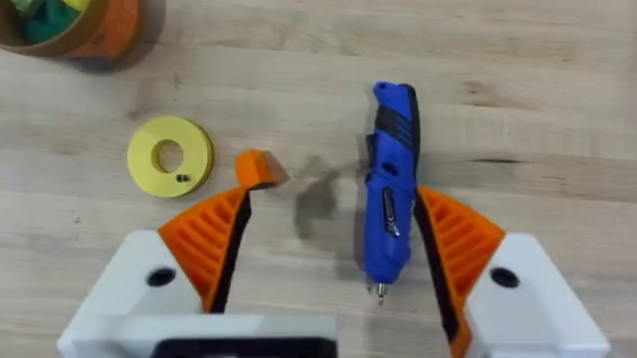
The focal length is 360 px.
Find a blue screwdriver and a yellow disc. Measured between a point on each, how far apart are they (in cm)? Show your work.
Blue screwdriver: pixel (394, 138), depth ≈ 36.4 cm
Yellow disc: pixel (164, 184), depth ≈ 39.5 cm
Offset across the image ≈ 24.8 cm
Depth offset = 39.5 - 36.4 = 3.1 cm
Straight-line distance = √(offset across the image² + depth offset²) = √(24.8² + 3.1²) = 25.0 cm
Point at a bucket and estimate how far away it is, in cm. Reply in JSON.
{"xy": [96, 41], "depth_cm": 34.8}
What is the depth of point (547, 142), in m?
0.396
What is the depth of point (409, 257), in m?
0.369
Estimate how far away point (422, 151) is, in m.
0.401
